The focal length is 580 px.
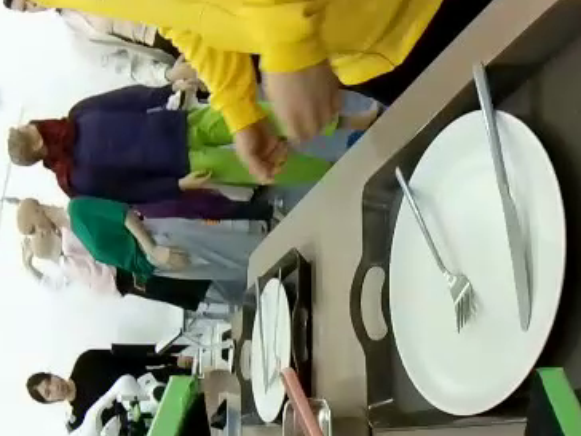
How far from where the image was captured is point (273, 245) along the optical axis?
3.819ft

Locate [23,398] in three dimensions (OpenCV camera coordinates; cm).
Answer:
(-203.3, 130.3, 387.4)

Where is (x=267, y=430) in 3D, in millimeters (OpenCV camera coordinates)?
(-53, 406, 1063)

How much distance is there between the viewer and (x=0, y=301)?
4002 mm

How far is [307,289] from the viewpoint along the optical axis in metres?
0.915

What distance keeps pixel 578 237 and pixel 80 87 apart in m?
4.523

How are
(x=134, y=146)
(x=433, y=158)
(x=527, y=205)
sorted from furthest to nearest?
(x=134, y=146)
(x=433, y=158)
(x=527, y=205)

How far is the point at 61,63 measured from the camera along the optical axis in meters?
4.146

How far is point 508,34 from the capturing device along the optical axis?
484 millimetres

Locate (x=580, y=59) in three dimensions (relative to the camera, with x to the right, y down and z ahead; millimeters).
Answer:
(213, -121, 383)

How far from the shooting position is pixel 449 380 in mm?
467

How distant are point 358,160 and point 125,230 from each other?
2.059 metres

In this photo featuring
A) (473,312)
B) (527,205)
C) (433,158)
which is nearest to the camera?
(527,205)

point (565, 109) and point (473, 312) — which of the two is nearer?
point (565, 109)

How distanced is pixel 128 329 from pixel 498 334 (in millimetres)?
4181

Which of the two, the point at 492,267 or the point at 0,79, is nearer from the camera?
the point at 492,267

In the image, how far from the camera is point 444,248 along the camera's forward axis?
51.4 centimetres

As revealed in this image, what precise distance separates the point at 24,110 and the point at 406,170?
4.605 meters

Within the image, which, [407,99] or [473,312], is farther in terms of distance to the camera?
[407,99]

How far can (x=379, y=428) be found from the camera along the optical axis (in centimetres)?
57.2

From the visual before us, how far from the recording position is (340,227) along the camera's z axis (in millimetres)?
818

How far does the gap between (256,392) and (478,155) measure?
79.0 cm

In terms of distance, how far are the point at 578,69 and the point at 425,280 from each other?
244mm
